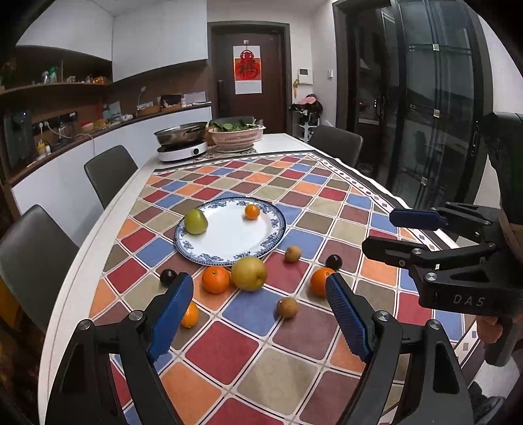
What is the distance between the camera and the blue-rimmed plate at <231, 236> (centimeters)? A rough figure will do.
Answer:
Roughly 37 centimeters from the viewpoint.
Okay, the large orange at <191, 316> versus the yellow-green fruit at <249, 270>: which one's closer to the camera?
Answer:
The large orange is the nearer one.
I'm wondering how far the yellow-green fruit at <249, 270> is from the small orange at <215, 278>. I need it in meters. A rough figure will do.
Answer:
About 0.05 meters apart.
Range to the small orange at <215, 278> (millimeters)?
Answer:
Estimated at 259 millimeters.
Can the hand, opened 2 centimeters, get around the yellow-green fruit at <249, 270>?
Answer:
no
